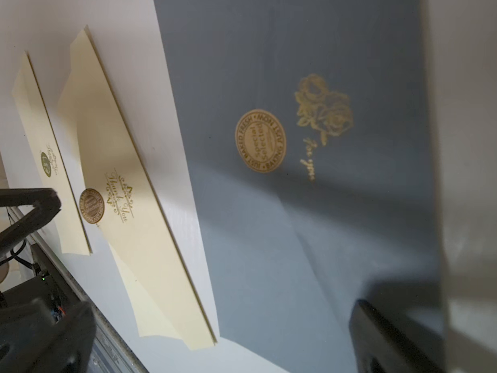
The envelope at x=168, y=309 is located 13.2 centimetres from the end effector's fingertips.
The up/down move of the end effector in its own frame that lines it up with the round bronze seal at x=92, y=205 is 6.2 centimetres down.
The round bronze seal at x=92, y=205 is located 20.7 centimetres from the end effector's fingertips.
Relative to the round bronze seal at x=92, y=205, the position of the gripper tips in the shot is lower.
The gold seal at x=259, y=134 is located 6.8 centimetres from the end effector's fingertips.
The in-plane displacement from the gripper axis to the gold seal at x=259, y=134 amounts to 1.7 centimetres right and 4.6 centimetres up.
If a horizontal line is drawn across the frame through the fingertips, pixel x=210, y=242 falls above it.
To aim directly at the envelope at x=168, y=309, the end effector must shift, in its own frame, down.
